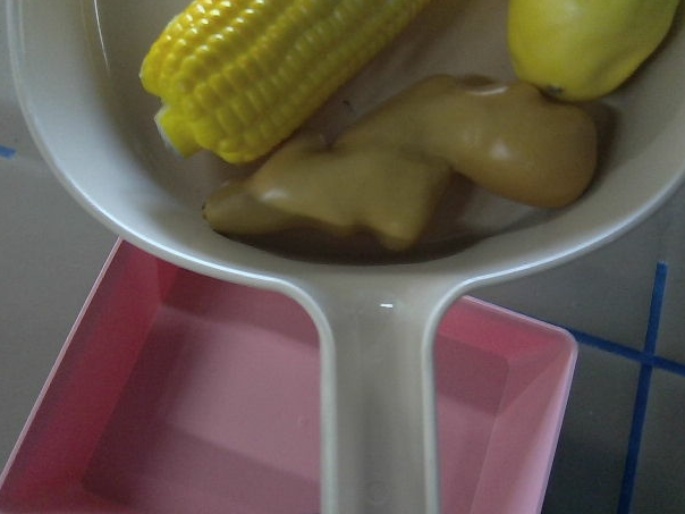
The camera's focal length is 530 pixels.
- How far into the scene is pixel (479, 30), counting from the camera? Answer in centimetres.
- 18.2 cm.
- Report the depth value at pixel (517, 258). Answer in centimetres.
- 14.0 cm.
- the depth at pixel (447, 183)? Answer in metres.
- 0.167 m.
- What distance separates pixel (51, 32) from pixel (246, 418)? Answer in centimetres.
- 33.3 cm.
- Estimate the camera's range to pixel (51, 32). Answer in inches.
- 6.5 in.
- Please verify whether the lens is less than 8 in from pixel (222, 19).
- Yep.
